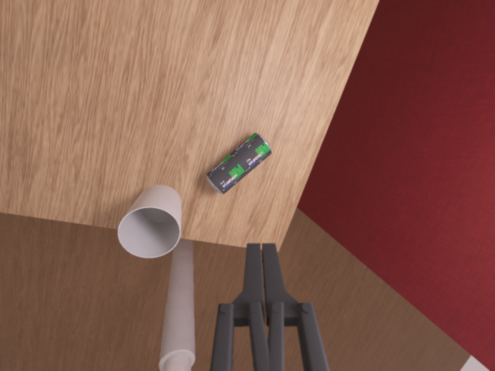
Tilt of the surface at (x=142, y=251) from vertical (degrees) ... 1
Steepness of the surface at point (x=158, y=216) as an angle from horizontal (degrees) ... 0
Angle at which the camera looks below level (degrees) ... 67
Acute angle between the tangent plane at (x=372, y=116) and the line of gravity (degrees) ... 0
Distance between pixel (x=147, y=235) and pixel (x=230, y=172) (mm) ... 189
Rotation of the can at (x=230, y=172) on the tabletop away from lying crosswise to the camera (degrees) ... 38
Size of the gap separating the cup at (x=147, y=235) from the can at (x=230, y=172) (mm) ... 67
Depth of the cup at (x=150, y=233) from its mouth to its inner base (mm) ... 113
